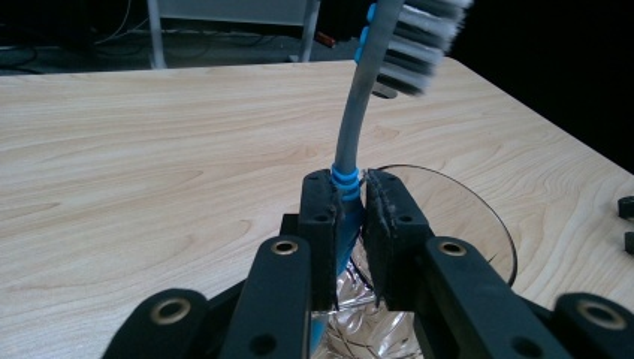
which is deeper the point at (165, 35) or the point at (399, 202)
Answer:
The farther one is the point at (165, 35).
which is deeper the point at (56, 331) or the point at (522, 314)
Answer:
The farther one is the point at (56, 331).
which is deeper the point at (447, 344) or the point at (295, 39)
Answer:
The farther one is the point at (295, 39).
